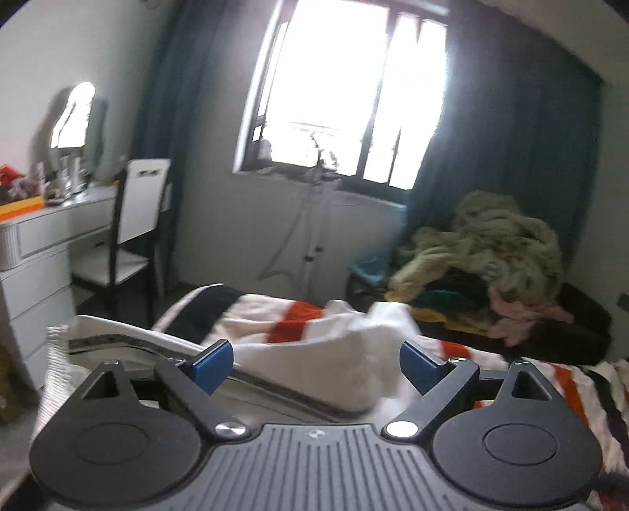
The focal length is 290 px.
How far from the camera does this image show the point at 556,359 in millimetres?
1014

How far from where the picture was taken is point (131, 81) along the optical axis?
1270 mm

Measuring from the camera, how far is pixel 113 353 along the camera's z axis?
0.373 m

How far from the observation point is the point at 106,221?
41.50 inches

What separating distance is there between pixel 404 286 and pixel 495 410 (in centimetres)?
136.0

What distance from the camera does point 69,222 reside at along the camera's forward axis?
2.724 feet

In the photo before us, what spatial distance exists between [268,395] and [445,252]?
1.294 meters

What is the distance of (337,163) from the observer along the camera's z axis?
174.1cm

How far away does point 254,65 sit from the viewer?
1499mm

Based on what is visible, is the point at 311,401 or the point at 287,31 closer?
the point at 311,401

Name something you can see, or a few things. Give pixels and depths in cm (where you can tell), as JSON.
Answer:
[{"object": "chair", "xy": [134, 220], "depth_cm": 107.0}, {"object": "tripod stand", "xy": [311, 236], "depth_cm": 175.8}, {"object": "white dresser", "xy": [43, 252]}, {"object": "striped bed cover", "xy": [299, 318]}]

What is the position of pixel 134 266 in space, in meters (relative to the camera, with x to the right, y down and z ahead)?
(-0.909, -0.039, 1.245)

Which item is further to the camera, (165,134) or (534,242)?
(165,134)

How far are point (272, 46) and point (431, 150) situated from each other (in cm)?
126.2

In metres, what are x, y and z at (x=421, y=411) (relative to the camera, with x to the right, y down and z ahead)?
(0.029, 0.038, 0.071)

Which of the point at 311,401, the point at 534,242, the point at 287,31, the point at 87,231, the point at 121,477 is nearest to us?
the point at 121,477

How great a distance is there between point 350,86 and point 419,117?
48.8cm

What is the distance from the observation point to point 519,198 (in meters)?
1.524
